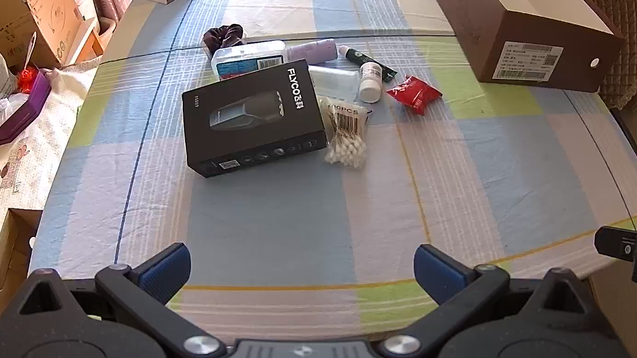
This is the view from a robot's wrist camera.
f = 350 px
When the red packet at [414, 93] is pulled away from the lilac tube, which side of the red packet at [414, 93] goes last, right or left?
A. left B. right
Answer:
A.
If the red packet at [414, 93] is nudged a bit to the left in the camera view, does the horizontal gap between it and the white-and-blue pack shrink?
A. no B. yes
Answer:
B.
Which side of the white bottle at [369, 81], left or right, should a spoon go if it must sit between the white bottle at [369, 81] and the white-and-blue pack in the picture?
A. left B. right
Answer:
A.
